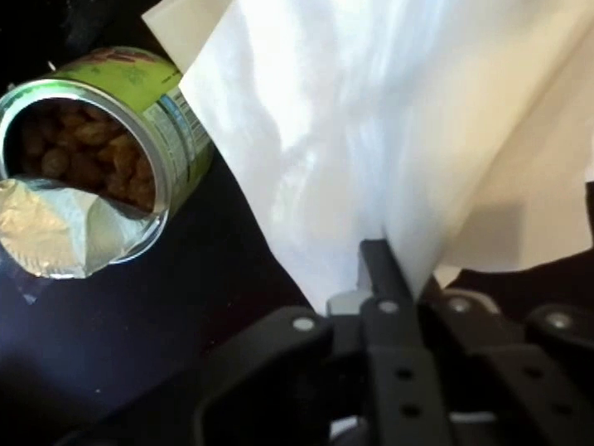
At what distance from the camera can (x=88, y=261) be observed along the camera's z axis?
254 mm

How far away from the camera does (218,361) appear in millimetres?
108

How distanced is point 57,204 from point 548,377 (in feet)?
0.72

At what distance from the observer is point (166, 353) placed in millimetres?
387

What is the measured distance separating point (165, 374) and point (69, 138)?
0.596 feet

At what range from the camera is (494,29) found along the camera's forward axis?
14.1 centimetres

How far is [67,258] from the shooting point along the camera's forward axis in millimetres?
255

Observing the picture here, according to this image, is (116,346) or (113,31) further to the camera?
(116,346)

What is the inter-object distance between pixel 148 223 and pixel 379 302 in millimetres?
155

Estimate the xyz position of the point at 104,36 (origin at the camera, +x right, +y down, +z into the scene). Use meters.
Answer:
(-0.095, -0.091, 0.295)

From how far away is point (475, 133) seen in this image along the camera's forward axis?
5.66 inches

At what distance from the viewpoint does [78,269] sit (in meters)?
0.25

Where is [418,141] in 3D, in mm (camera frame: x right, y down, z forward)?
(30, -20, 149)

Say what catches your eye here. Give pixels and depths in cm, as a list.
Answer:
- opened can (184, 135): 27.0 cm

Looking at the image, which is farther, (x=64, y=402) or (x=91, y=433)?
(x=64, y=402)

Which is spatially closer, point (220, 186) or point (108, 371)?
point (220, 186)

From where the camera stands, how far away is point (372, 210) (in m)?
0.17

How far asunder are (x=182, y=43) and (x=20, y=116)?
0.262 feet
